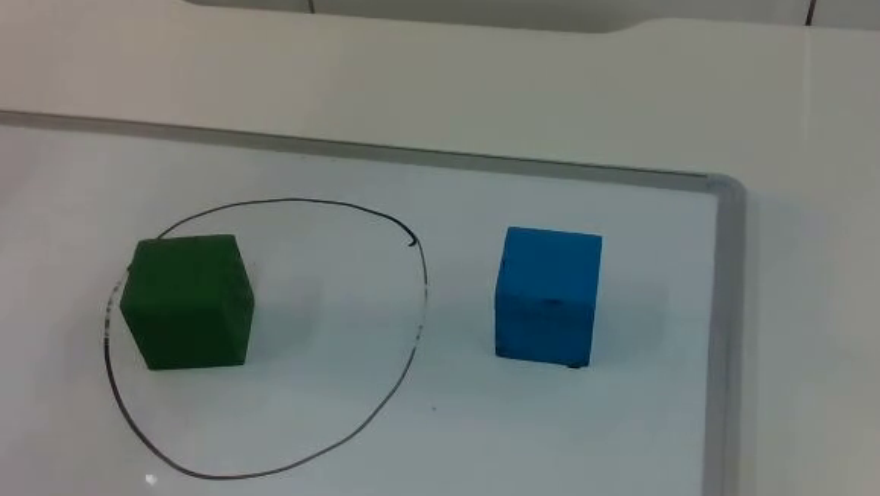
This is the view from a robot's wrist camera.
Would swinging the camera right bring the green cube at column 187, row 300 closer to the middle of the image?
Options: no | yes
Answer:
no
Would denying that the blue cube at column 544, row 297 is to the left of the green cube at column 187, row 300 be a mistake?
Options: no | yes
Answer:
no
